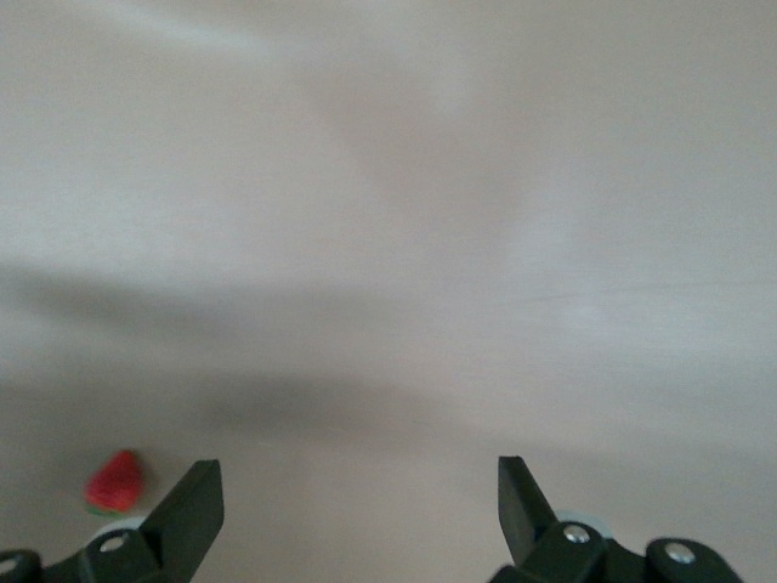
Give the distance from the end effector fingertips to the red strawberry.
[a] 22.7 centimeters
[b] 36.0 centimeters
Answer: [a]
